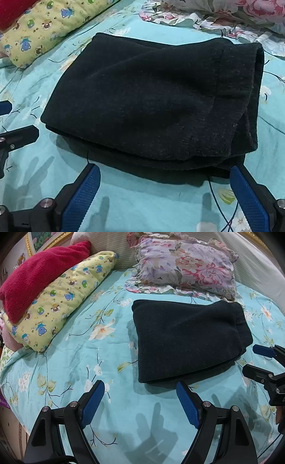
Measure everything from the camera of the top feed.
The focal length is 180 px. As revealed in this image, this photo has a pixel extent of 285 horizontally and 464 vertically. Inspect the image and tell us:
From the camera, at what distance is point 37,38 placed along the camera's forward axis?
1.298ft

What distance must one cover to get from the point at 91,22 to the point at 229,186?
0.504 meters

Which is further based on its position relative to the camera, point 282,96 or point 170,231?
point 282,96

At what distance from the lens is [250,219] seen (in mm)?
74

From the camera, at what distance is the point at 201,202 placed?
0.501 ft

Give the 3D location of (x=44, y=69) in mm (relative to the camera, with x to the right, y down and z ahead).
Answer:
(-228, -103, 374)

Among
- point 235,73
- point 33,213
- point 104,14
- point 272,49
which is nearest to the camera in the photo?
point 33,213

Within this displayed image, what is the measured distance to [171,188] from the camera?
17.0cm

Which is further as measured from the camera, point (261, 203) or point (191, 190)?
point (191, 190)

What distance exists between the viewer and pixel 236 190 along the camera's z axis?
0.098 meters

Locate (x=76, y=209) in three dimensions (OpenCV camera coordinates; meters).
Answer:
(-0.036, 0.048, 0.083)

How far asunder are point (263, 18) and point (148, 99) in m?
0.236

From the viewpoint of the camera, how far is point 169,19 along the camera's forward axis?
1.094ft

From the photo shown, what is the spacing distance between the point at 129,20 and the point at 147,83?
0.934 feet

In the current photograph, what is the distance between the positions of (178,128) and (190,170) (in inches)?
2.25

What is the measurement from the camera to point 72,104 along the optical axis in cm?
19.4

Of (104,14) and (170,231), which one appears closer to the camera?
(170,231)

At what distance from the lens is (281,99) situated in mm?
179

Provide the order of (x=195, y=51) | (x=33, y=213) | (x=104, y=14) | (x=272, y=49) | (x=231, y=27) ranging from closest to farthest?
(x=33, y=213) < (x=195, y=51) < (x=272, y=49) < (x=231, y=27) < (x=104, y=14)

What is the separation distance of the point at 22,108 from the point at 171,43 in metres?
0.313

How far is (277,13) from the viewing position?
0.627 ft

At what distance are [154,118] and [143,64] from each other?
0.191 feet

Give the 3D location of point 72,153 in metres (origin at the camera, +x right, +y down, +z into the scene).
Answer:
(-0.093, 0.049, 0.228)
